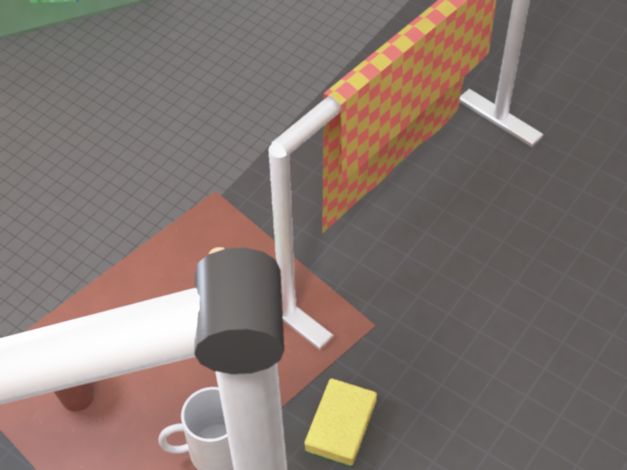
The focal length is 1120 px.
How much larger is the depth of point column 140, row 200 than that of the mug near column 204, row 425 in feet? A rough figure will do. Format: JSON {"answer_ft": 4}
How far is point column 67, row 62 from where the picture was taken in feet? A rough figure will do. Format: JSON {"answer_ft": 11}
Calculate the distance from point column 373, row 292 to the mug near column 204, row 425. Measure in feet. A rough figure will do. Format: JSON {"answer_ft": 1}
